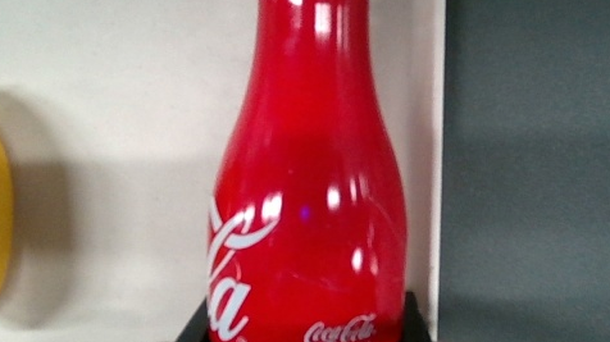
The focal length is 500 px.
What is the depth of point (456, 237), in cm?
16.9
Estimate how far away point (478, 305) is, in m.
0.170
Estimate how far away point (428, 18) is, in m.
0.162
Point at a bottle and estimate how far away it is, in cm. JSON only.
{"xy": [308, 249], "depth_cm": 10.4}
